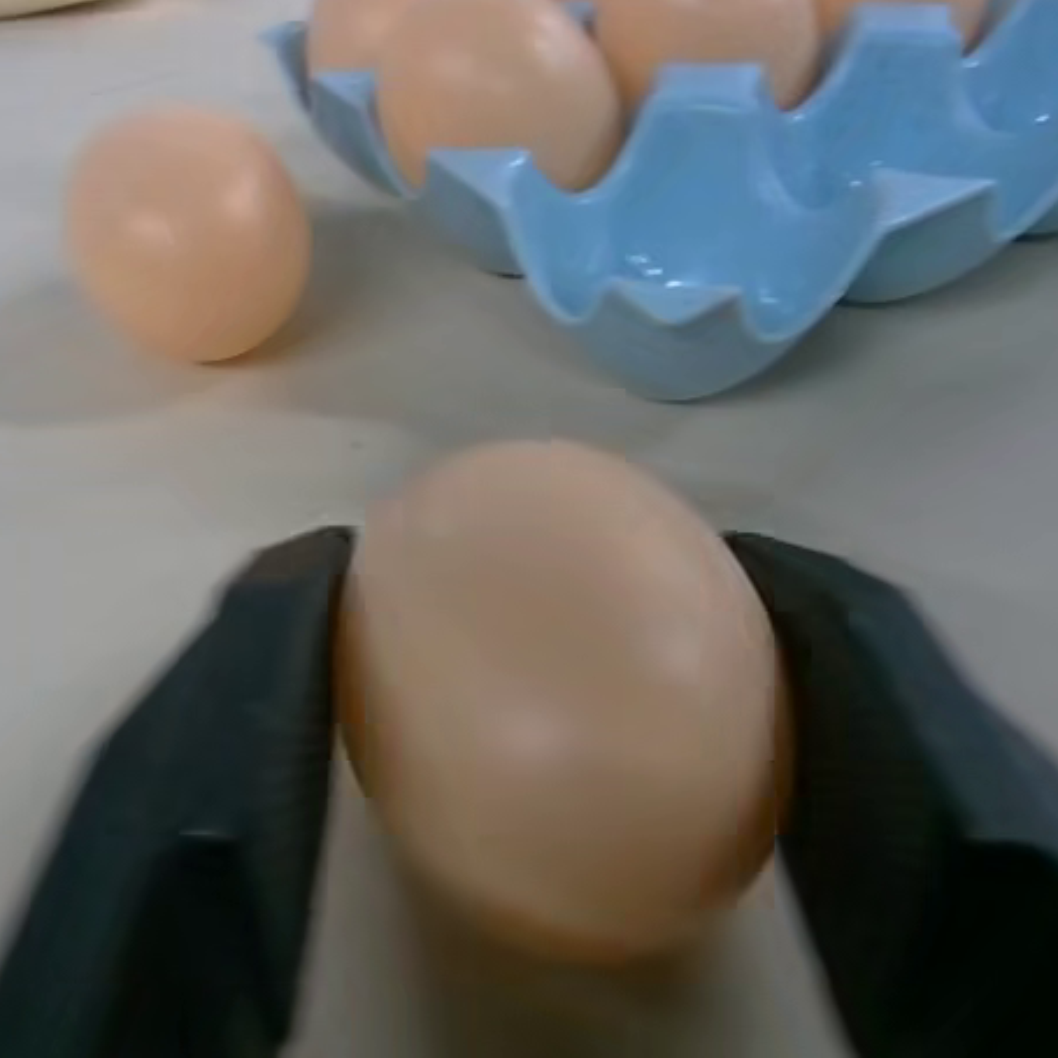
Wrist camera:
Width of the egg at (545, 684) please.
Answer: ~0.037 m
